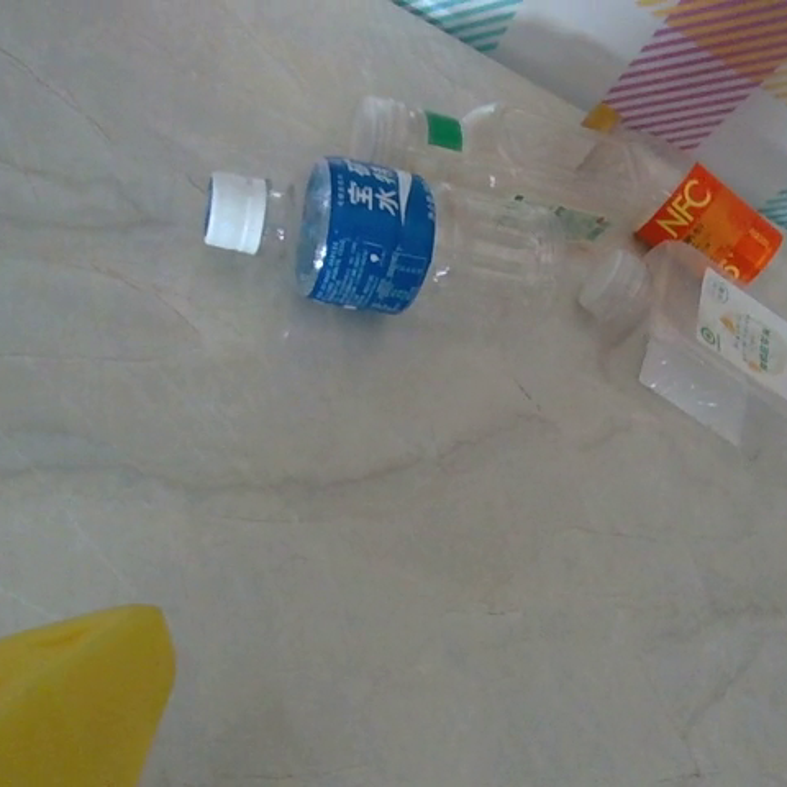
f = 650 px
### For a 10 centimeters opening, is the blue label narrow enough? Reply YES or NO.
YES

